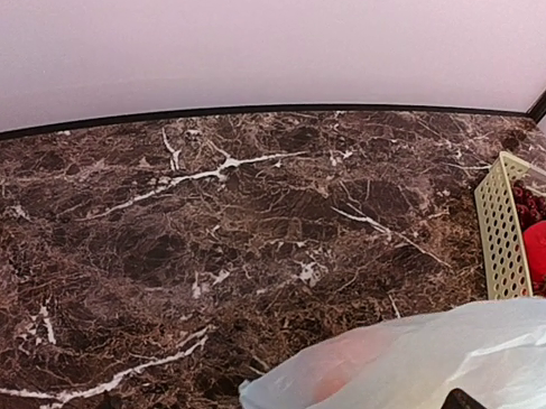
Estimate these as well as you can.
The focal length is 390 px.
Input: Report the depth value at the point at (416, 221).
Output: 47.5 centimeters.
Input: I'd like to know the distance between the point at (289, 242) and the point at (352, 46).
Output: I get 30.1 centimeters.
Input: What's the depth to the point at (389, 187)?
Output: About 49.7 centimeters from the camera.
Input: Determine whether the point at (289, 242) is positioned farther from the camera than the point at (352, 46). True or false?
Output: false
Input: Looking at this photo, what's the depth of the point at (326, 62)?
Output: Approximately 52.5 centimeters.
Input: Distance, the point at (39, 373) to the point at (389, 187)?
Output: I get 45.9 centimeters.
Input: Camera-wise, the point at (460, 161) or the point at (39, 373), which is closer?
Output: The point at (39, 373) sits closer.
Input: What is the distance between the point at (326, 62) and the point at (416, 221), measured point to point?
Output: Estimated: 25.6 centimeters.
